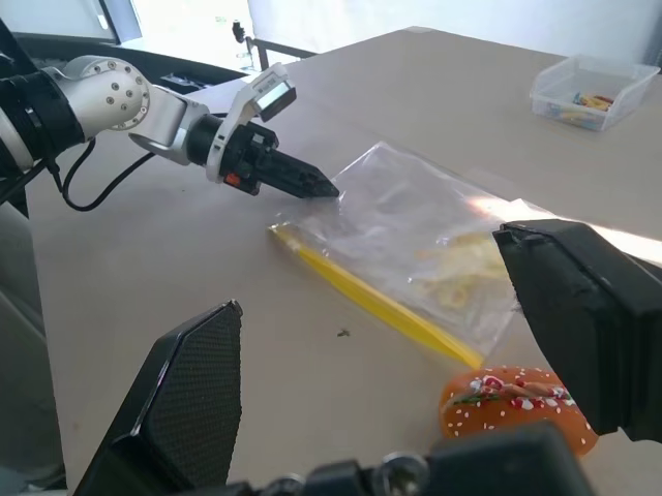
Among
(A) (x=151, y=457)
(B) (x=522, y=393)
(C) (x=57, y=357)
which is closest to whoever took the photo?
(A) (x=151, y=457)

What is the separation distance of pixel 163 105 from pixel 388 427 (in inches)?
12.33

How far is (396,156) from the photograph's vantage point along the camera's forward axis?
47.4 centimetres

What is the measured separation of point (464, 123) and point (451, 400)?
416mm

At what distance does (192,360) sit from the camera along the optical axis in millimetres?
80

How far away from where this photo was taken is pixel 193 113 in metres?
0.37

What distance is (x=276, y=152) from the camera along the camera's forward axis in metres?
0.38

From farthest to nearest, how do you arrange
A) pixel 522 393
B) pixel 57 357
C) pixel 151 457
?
pixel 57 357 > pixel 522 393 > pixel 151 457

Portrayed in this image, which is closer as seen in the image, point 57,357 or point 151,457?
point 151,457

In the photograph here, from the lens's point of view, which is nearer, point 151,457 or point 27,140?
point 151,457

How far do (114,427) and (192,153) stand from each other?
13.27 inches

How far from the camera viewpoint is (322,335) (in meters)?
0.30

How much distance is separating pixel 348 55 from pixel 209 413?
0.81m

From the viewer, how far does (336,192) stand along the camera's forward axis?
0.41 meters

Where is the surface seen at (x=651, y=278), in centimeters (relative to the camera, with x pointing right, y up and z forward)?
(5.1, -0.5, 6.3)

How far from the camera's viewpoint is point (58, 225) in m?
0.41

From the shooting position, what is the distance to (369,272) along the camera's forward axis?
0.33 m

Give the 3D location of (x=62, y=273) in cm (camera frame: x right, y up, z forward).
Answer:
(-22.9, -2.2, 35.4)

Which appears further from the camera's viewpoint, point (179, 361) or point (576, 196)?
point (576, 196)

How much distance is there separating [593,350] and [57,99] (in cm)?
36.2

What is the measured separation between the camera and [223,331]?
9.6cm

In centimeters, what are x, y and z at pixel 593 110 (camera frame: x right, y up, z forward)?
(31.9, 16.4, 48.1)

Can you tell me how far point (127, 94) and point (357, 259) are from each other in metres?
0.23
